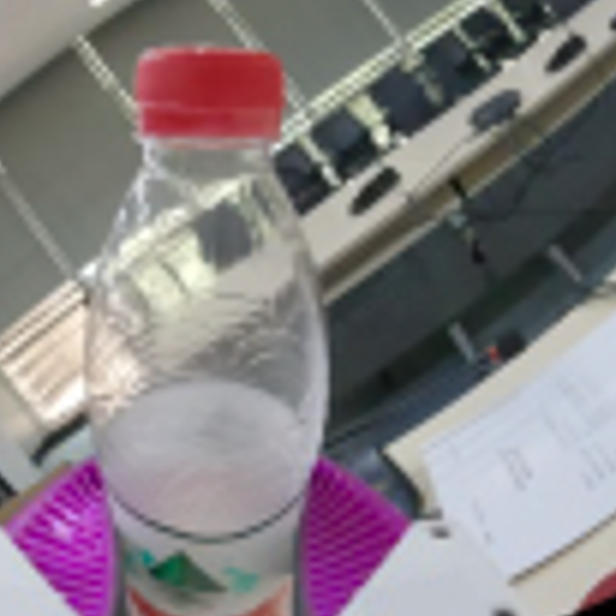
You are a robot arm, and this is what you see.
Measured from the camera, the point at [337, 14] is 4784 millimetres away.
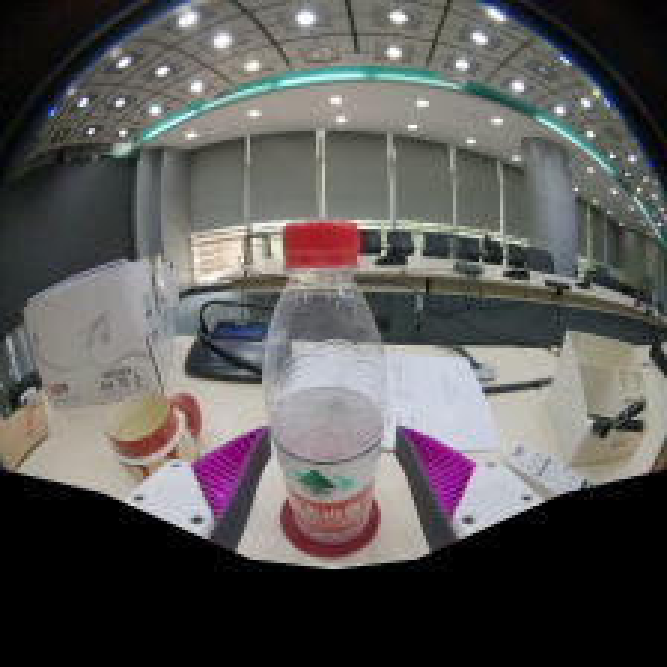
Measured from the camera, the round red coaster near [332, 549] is 155 millimetres away.
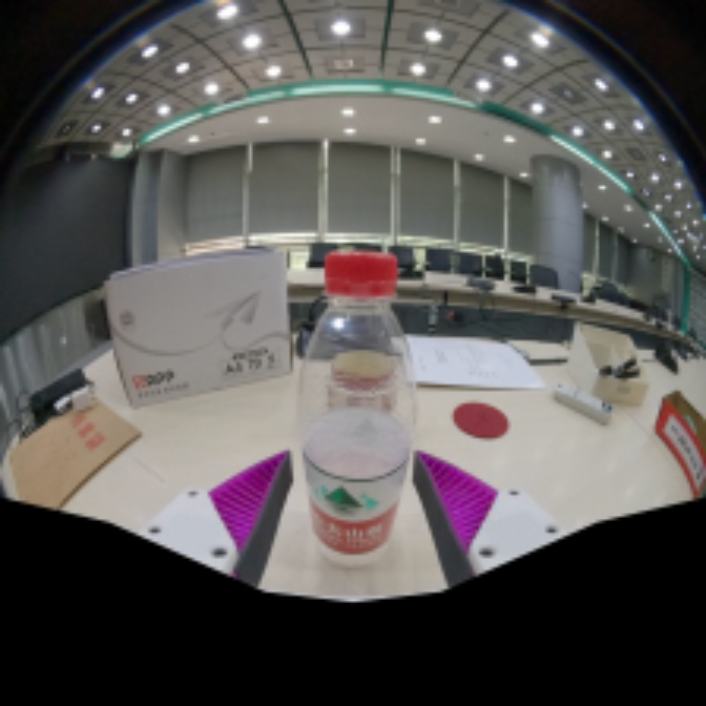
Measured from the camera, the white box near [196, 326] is 371 millimetres away.
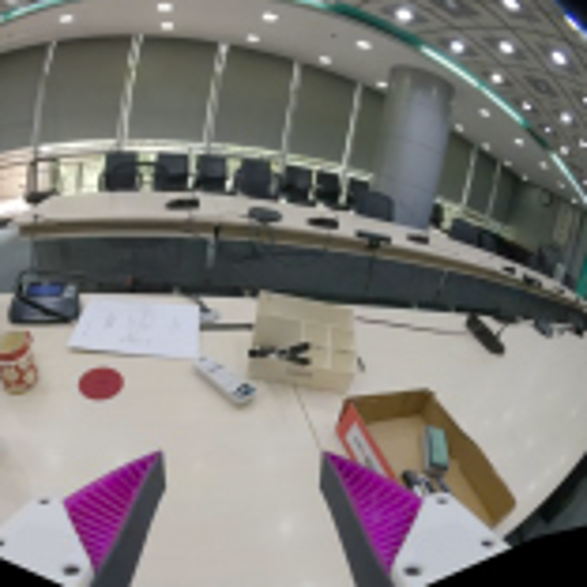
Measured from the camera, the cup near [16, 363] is 408 millimetres away.
